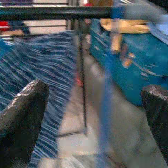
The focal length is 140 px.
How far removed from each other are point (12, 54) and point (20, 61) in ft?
0.058

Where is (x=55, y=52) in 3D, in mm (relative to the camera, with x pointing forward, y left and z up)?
(284, 57, 64)

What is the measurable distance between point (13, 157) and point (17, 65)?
0.221 metres

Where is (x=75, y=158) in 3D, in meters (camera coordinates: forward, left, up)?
(0.828, 0.048, -0.441)

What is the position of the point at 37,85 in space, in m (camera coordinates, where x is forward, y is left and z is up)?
(0.087, 0.029, -0.001)

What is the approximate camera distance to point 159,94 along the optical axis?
8.0 cm

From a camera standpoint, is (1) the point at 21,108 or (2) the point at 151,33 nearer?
(1) the point at 21,108

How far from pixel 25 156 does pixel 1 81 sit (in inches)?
8.14

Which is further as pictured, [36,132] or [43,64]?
[43,64]

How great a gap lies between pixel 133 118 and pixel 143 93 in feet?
1.497

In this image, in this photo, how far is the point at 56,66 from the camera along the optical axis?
11.25 inches

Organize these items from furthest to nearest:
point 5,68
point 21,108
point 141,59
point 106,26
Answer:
point 106,26
point 141,59
point 5,68
point 21,108

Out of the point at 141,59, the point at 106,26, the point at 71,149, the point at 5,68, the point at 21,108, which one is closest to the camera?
the point at 21,108

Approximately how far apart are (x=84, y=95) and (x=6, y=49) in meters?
0.641

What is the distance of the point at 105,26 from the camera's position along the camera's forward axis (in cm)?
59.3

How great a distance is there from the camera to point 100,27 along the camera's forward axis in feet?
2.100

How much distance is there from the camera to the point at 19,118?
0.062m

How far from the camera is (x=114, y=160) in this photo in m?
0.819

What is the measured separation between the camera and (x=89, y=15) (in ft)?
0.740

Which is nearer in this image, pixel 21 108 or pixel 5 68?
pixel 21 108

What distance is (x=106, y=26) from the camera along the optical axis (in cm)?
59.1

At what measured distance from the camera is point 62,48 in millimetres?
285

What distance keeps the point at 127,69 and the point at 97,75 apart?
0.288 metres
